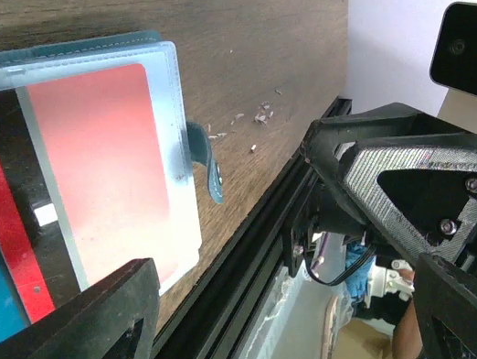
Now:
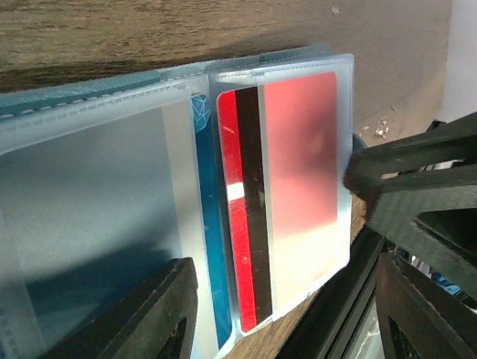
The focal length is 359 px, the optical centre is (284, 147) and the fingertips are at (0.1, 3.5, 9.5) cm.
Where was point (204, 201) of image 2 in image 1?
out of view
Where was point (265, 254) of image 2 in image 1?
[68, 276]
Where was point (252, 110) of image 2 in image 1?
[14, 117]
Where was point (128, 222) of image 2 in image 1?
out of view
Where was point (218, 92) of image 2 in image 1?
out of view
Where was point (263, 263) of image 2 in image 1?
[69, 286]
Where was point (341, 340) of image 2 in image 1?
[231, 330]
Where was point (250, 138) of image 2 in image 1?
[18, 150]
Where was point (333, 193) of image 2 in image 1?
[162, 191]
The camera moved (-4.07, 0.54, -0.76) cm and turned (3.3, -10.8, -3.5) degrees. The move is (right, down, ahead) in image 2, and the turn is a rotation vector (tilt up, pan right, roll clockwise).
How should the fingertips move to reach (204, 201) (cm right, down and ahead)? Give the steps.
Same point in image 1: out of view, so can't triangulate
Estimated depth ≈ 10.0 cm
Right of the camera = (x - centre x) × depth / focal length = (204 - 284) × 10.0 / 359 = -2.2 cm
Down from the camera = (y - centre y) × depth / focal length = (201 - 147) × 10.0 / 359 = 1.5 cm
Offset = (right, down, depth) - fingertips = (-2.2, 1.5, 10.0) - (0.1, 3.5, 9.5) = (-2.3, -2.0, 0.5) cm
Is that point where the fingertips would close? maybe
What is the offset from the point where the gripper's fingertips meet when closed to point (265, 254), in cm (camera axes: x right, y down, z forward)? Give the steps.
Same point in image 1: (68, 276)
Lens distortion: small
Corrected for the turn = (68, 276) rotated by (-3.3, 10.8, 3.5) degrees = (141, 276)
Shift in x = 141 - 265 = -124 px
Pixels from centre = 141 - 284 = -143 px
Depth = (focal length × move right - pixels from centre × move ahead) / shift = (359 × (-4.07) - (-143) × (-0.76)) / (-124) = (-1461.13 - 108.68) / (-124) = -1569.81 / (-124) = 12.7 cm
Right of the camera = (x - centre x) × depth / focal length = (265 - 284) × 12.7 / 359 = -0.7 cm
Down from the camera = (y - centre y) × depth / focal length = (254 - 147) × 12.7 / 359 = 3.8 cm
Offset = (right, down, depth) - fingertips = (-0.7, 3.8, 12.7) - (0.1, 3.5, 9.5) = (-0.8, 0.3, 3.2) cm
Is that point where the fingertips would close? no
